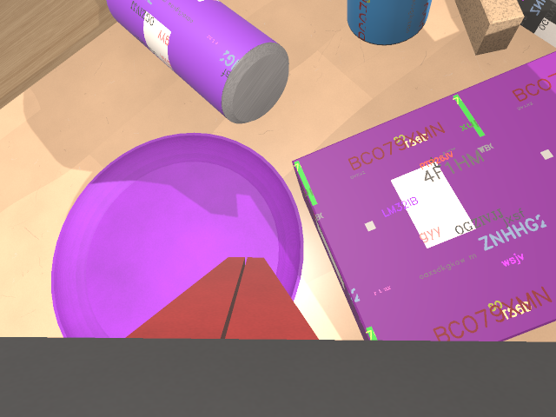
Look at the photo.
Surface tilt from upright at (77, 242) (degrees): 57
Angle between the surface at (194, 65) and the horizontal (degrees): 50
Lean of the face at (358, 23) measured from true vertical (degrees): 0
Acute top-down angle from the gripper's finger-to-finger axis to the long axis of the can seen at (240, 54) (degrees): 46
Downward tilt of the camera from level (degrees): 69
